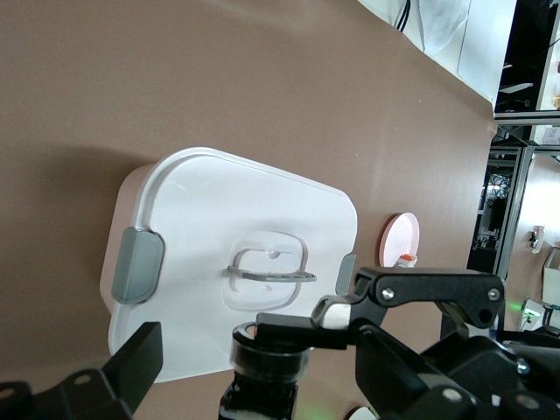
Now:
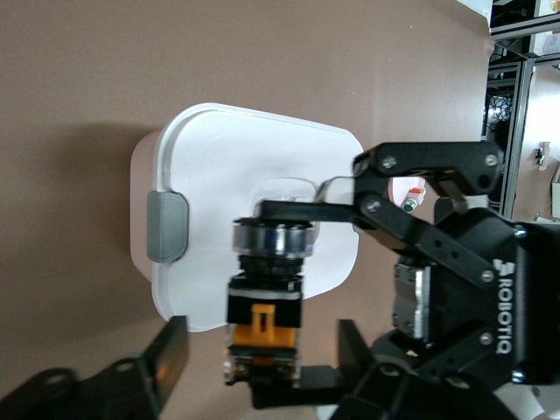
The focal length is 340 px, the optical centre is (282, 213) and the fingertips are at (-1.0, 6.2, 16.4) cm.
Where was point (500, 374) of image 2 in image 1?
out of view
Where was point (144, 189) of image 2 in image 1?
[125, 222]
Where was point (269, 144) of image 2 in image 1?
[260, 196]
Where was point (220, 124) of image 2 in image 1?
[212, 170]
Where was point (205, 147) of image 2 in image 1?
[192, 191]
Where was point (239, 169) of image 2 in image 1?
[225, 216]
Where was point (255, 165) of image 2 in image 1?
[243, 215]
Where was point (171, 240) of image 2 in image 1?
[139, 281]
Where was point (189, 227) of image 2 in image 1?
[161, 269]
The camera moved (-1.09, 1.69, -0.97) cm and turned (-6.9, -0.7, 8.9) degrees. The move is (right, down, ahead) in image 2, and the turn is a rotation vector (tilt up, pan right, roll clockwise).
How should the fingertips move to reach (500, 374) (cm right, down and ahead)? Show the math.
Same point in image 1: out of view, so can't triangulate
Depth ≈ 14.7 cm
Right of the camera = (x − centre x) × depth ÷ focal length = (500 − 282) × 14.7 ÷ 340 = 9.4 cm
Down from the camera = (y − centre y) × depth ÷ focal length = (374 − 213) × 14.7 ÷ 340 = 7.0 cm
From the fingertips = (right, down, depth) − fingertips = (9.4, 7.0, 14.7) − (-1.0, 6.2, 16.4) = (10.4, 0.8, -1.7) cm
Between the fingers? no
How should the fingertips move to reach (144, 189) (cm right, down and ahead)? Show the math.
Same point in image 1: (125, 222)
Lens distortion: small
Corrected for the turn = (125, 222) rotated by (6.9, 0.7, -8.9) degrees = (130, 205)
Shift in y = 205 − 189 = 16 px
Pixels from centre = 205 − 213 = -8 px
Depth = (focal length × move down − pixels from centre × move ahead) ÷ shift = (340 × 1.69 − (-8) × (-0.97)) ÷ 16 = (574.6 − 7.76) ÷ 16 = 566.84 ÷ 16 = 35.4 cm
Right of the camera = (x − centre x) × depth ÷ focal length = (144 − 282) × 35.4 ÷ 340 = -14.4 cm
Down from the camera = (y − centre y) × depth ÷ focal length = (189 − 213) × 35.4 ÷ 340 = -2.5 cm
From the fingertips = (right, down, depth) − fingertips = (-14.4, -2.5, 35.4) − (-1.0, 6.2, 16.4) = (-13.4, -8.7, 19.0) cm
Between the fingers? no
